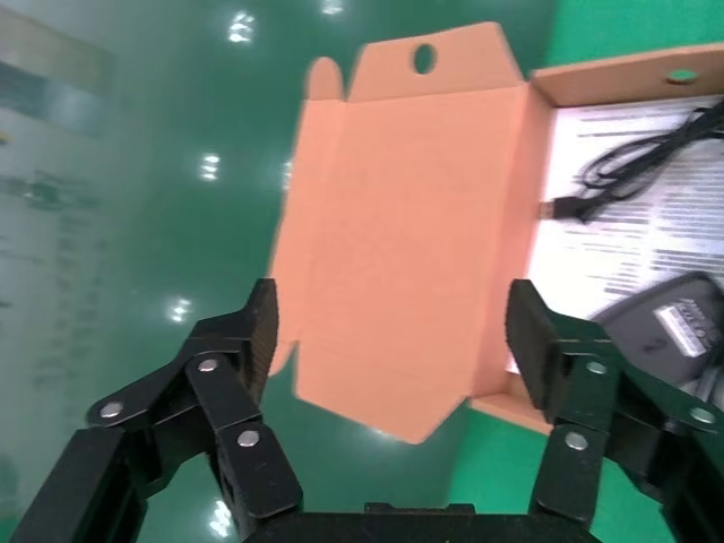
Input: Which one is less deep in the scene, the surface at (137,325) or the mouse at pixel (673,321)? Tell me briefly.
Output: The mouse at pixel (673,321), by the look of it.
